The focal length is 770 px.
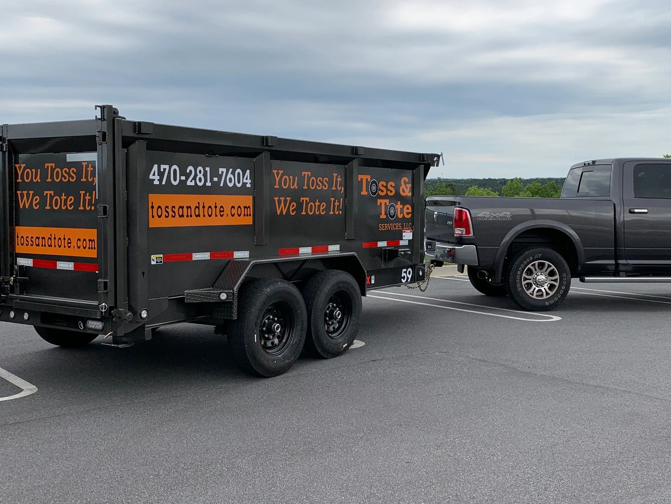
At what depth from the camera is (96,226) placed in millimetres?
6163

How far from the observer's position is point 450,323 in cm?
1011

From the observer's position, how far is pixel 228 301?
22.2 ft

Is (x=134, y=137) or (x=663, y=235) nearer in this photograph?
(x=134, y=137)

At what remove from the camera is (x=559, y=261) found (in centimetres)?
1109

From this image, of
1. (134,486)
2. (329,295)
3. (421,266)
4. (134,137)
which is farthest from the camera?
(421,266)

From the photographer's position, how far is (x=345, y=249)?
830 cm

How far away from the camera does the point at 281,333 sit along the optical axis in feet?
24.4

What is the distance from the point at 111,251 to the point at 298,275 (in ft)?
7.47

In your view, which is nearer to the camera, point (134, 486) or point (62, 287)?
point (134, 486)

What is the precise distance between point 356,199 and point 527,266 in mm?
3857

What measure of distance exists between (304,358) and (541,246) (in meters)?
4.93

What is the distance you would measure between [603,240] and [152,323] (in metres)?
7.41

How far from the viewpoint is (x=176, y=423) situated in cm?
574

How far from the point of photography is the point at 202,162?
664 centimetres

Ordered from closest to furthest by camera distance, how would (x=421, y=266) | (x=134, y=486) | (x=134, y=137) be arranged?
(x=134, y=486)
(x=134, y=137)
(x=421, y=266)

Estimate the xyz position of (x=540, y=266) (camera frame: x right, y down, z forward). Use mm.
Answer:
(3050, 223, 11196)

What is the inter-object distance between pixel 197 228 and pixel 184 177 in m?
0.46

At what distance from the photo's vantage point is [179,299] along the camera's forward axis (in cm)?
659

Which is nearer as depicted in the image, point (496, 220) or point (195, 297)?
point (195, 297)

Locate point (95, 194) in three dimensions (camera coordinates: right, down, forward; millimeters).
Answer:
(-1866, -448, 6131)

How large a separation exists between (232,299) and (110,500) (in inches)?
103

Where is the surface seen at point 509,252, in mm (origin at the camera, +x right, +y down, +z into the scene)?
(2622, 3, 11399)
